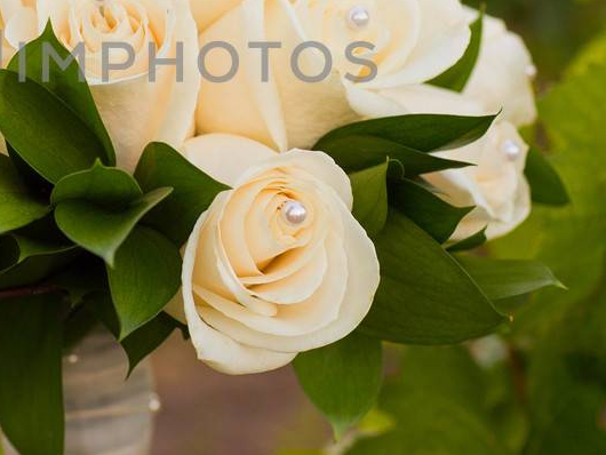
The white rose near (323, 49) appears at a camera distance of 16.7 inches.
